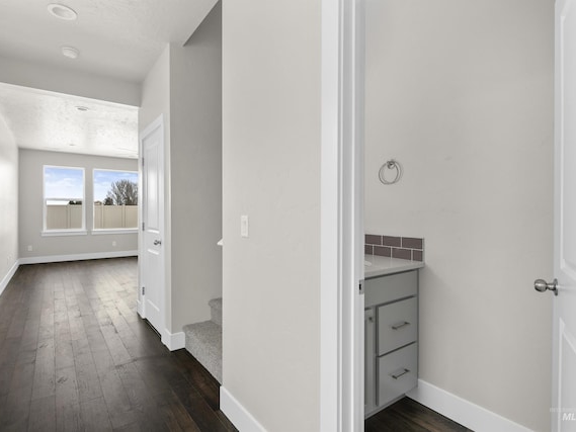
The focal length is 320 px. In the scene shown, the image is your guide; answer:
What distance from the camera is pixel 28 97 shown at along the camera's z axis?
3952mm

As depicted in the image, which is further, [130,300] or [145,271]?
[130,300]

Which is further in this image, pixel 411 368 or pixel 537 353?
pixel 411 368

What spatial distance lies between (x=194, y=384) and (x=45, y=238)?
7004 mm

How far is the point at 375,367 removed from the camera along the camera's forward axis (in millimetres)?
1776

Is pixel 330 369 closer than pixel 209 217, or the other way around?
pixel 330 369

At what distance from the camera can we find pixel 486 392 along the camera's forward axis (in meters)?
1.80

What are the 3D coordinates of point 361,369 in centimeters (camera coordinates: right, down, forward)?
(27, 56, 120)

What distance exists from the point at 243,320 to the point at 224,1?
1.82 m

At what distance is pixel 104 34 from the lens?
2.61 m

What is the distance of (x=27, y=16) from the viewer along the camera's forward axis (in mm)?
2351

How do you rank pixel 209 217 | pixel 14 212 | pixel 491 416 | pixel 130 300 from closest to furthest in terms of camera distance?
pixel 491 416
pixel 209 217
pixel 130 300
pixel 14 212

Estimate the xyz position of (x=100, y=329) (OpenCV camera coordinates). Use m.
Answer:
(-1.90, 1.15, 3.21)

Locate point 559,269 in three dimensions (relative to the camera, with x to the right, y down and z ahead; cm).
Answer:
(88, 18, 110)

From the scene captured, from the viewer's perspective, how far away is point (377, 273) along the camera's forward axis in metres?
1.76

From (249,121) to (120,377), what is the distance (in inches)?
80.1

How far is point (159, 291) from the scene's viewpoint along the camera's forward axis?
301 cm

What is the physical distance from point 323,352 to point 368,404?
2.52 ft

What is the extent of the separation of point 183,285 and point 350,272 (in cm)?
205

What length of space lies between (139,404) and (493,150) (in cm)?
254

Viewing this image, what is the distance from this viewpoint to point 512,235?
1.71 m

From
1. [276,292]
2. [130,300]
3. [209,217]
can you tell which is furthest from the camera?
[130,300]

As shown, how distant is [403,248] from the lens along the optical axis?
220 centimetres
